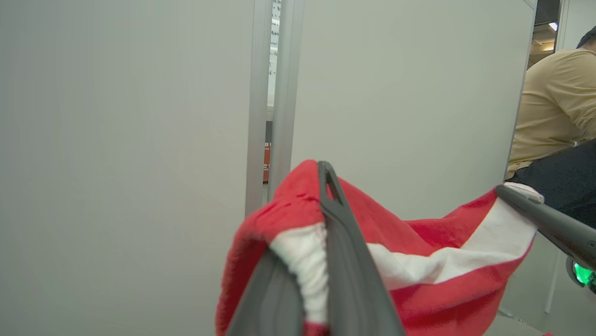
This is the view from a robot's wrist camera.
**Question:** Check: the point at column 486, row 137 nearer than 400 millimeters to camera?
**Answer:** No

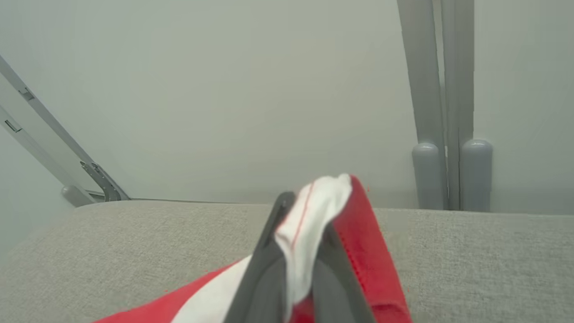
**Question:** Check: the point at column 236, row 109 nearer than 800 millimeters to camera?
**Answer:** Yes

